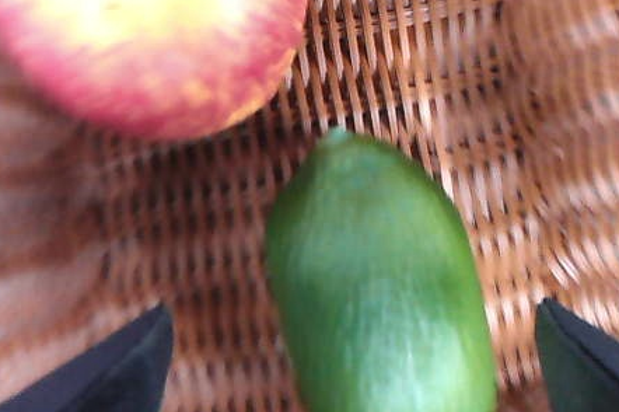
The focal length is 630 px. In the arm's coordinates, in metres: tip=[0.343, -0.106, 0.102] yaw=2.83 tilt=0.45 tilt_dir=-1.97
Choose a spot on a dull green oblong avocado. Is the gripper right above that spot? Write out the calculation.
Dull green oblong avocado: pixel (383, 309)
Spot straight below the gripper: (358, 310)
Gap right in the picture: about 0.005 m
Gap up in the picture: about 0.000 m
Picture right, in the arm's axes = (cos(yaw), sin(yaw)) = (cos(2.83), sin(2.83)) = (-0.952, 0.307)
Picture up, in the arm's axes = (-sin(yaw), cos(yaw)) = (-0.307, -0.952)
Move = gap right * picture right + gap up * picture up = 0.005 * (-0.952, 0.307) + 0.000 * (-0.307, -0.952) = (-0.005, 0.002) m
New position = tip + move = (0.343, -0.106) + (-0.005, 0.002) = (0.338, -0.104) m
Distance to move = sqrt((-0.005)^2 + 0.002^2) = 0.005 m
Lined up (within 0.02 m)? 0.005 < 0.02, so yes
